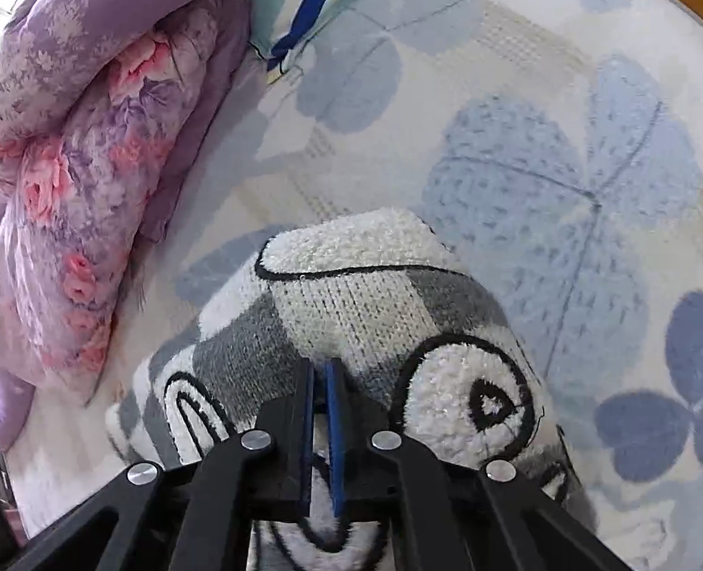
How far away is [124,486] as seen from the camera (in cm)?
5.6

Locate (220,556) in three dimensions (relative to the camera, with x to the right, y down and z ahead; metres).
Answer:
(-0.019, 0.042, 0.042)

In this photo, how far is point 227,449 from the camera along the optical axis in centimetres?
7.1

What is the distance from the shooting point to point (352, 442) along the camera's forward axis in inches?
3.04

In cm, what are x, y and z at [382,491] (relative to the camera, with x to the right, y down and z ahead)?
(0.7, 4.1, 6.6)

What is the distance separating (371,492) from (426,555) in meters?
0.02

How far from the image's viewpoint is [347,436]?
0.08 meters

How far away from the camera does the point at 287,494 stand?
0.211 feet

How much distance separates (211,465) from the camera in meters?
0.06

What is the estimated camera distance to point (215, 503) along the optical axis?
54mm

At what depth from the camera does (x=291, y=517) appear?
0.07m

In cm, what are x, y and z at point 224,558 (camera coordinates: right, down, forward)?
(-1.8, 4.2, 4.2)

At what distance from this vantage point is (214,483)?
0.195ft
